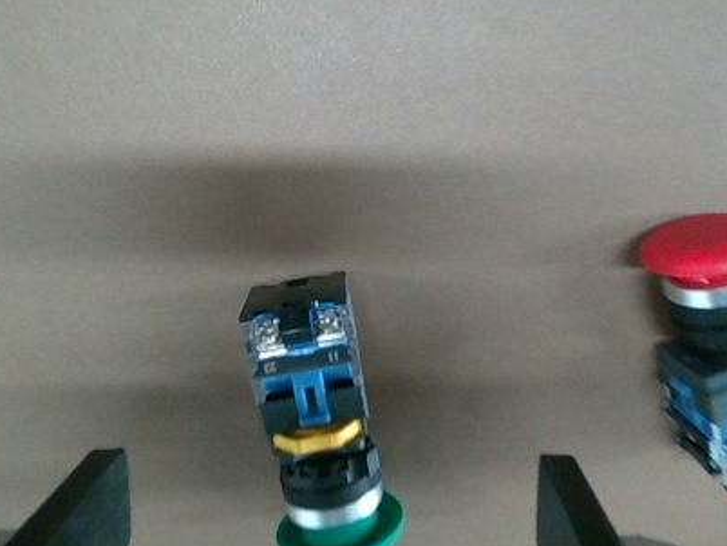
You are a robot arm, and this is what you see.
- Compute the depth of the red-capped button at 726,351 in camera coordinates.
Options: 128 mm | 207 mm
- 207 mm
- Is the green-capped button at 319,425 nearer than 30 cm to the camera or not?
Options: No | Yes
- Yes
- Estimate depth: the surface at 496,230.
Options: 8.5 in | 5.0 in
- 8.5 in
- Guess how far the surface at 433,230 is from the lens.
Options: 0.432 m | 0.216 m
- 0.216 m
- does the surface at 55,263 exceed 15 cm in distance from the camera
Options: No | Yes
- Yes
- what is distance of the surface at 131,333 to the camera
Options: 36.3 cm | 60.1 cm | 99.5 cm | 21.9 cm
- 21.9 cm
